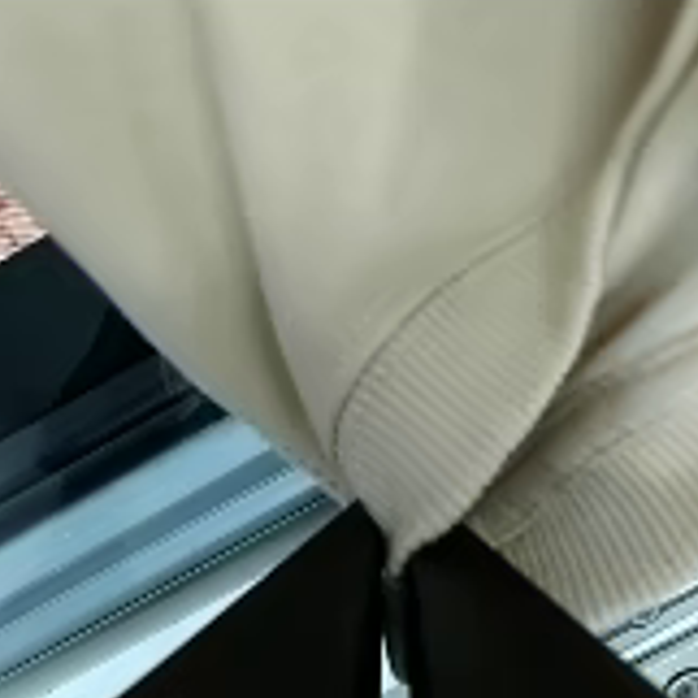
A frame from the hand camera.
1. Tell me how far into the scene the spot at pixel <58, 487> sits, measured from the camera.
27.3 centimeters.
2. The spot at pixel <110, 353>: less than 60 centimeters from camera? True or false?
True.
3. How far are the spot at pixel <49, 418> and the spot at pixel <127, 578> from each other?
5.2 centimeters.
4. Let me know the depth of the spot at pixel <127, 578>.
28.5 centimeters.
5. I want to know how far the spot at pixel <58, 487> is from the spot at pixel <19, 318>.
4.8 centimeters.
6. The spot at pixel <114, 604> — depth?
28.8 centimeters.
7. Estimate the distance from the camera to the spot at pixel <54, 279>.
25.0 centimeters.
